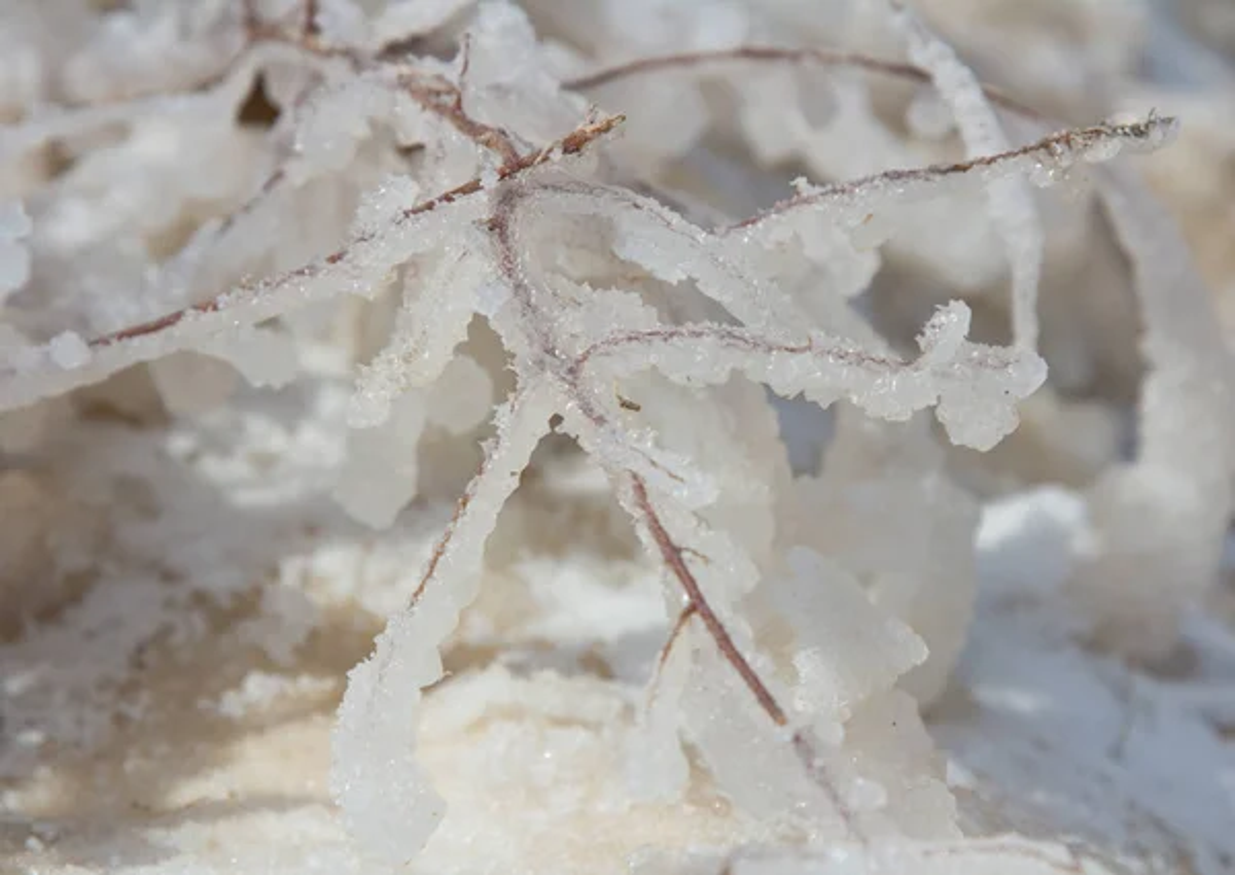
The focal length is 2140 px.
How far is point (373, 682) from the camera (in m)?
0.313
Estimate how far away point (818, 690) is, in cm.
32.2
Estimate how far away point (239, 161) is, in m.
0.451
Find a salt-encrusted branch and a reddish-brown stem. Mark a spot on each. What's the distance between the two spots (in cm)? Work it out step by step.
Salt-encrusted branch: pixel (414, 655), depth ≈ 31.6 cm
Reddish-brown stem: pixel (412, 211), depth ≈ 32.9 cm
Difference in the image plane ≈ 6.7 cm
Depth difference = 32.9 - 31.6 = 1.3 cm
Straight-line distance = sqrt(difference in the image plane^2 + depth difference^2) = sqrt(6.7^2 + 1.3^2) = 6.8 cm
